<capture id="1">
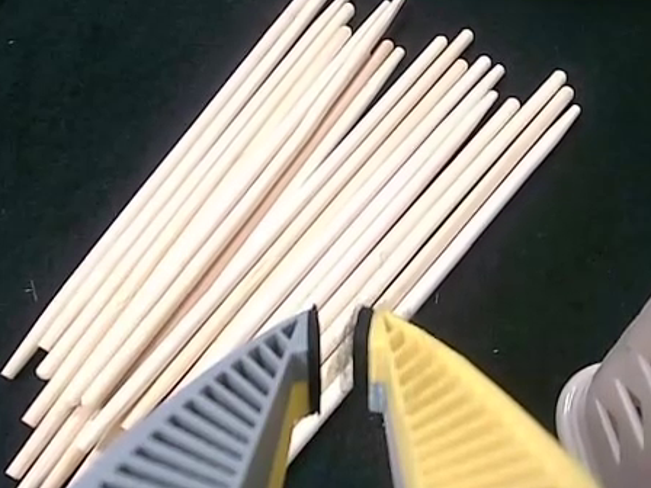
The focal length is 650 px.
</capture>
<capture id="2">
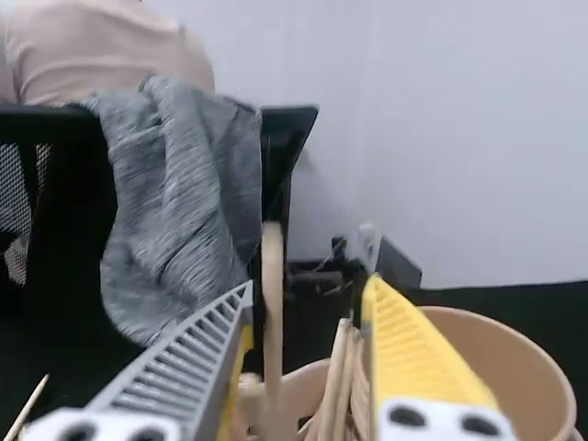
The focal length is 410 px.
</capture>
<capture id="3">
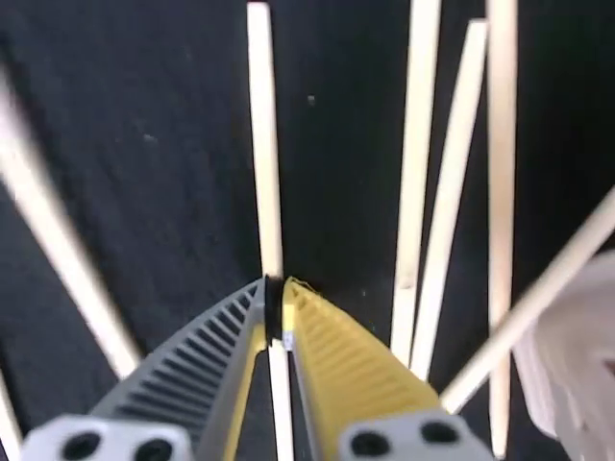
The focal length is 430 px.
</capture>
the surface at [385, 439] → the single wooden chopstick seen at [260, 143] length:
7.9 centimetres
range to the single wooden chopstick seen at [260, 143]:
11.9 centimetres
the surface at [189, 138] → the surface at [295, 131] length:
2.9 centimetres
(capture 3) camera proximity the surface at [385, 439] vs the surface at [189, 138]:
the surface at [385, 439]
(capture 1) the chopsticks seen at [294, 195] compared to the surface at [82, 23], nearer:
the chopsticks seen at [294, 195]
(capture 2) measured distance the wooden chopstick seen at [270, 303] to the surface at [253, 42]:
175.1 centimetres
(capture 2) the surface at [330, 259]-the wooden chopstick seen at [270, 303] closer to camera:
the wooden chopstick seen at [270, 303]
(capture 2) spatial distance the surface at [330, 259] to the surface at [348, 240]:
14.3 centimetres
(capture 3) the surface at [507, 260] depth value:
13.3 centimetres
